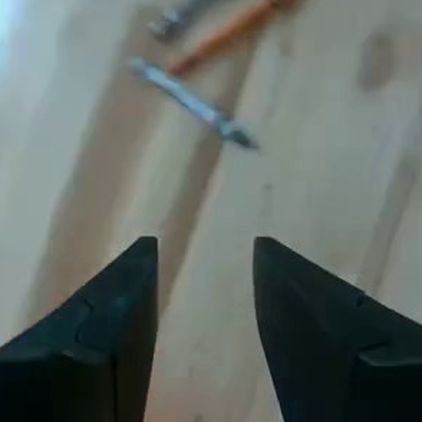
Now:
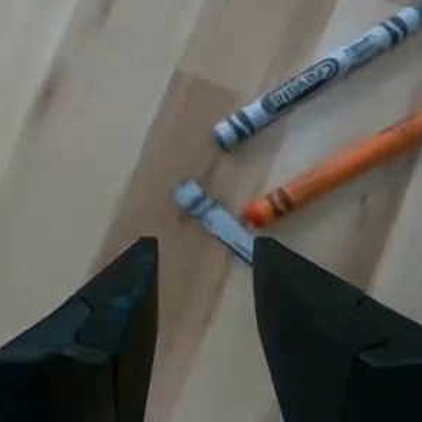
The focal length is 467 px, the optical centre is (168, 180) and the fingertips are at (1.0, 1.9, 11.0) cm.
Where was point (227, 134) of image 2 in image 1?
[156, 28]
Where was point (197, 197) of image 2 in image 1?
[141, 63]
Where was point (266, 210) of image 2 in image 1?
[181, 66]
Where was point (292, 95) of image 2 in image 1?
[193, 5]
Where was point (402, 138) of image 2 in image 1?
[250, 18]
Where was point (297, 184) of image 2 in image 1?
[196, 50]
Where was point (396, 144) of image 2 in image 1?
[248, 21]
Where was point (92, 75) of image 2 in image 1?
[88, 13]
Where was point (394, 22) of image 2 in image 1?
out of view
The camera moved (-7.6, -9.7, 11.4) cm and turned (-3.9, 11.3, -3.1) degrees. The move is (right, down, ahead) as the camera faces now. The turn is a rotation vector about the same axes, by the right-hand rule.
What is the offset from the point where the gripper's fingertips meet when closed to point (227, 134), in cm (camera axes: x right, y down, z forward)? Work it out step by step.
In image 1: (156, 28)
Lens distortion: small
With the camera's turn undone = (156, 28) rotated by (3.9, -11.3, 3.1) degrees = (70, -15)
Disparity in x = 70 - 227 = -157 px
Pixels from centre = 70 - 168 = -98 px
Depth = (focal length · move right - pixels from centre · move ahead) / disparity = (467 · (-7.6) - (-98) · 11.4) / (-157) = (-3549.2 - (-1117.2)) / (-157) = -2432 / (-157) = 15.5 cm
Right of the camera = (x - centre x) · depth / focal length = (227 - 168) · 15.5 / 467 = 2.0 cm
Down from the camera = (y - centre y) · depth / focal length = (134 - 180) · 15.5 / 467 = -1.5 cm
From the fingertips = (right, down, depth) - fingertips = (2.0, -1.5, 15.5) - (1.0, 1.9, 11.0) = (1.0, -3.4, 4.5) cm
Is that point where the fingertips would close? no
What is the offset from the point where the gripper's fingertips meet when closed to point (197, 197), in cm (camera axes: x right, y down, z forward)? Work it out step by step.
In image 1: (141, 63)
Lens distortion: small
With the camera's turn undone = (141, 63) rotated by (3.9, -11.3, 3.1) degrees = (52, 20)
Disparity in y = 20 - 197 = -177 px
Pixels from centre = 20 - 180 = -160 px
Depth = (focal length · move down - pixels from centre · move ahead) / disparity = (467 · (-9.7) - (-160) · 11.4) / (-177) = (-4529.9 - (-1824)) / (-177) = -2705.9 / (-177) = 15.3 cm
Right of the camera = (x - centre x) · depth / focal length = (197 - 168) · 15.3 / 467 = 1.0 cm
Down from the camera = (y - centre y) · depth / focal length = (197 - 180) · 15.3 / 467 = 0.6 cm
From the fingertips = (right, down, depth) - fingertips = (1.0, 0.6, 15.3) - (1.0, 1.9, 11.0) = (0.0, -1.3, 4.3) cm
Is that point where the fingertips would close? no
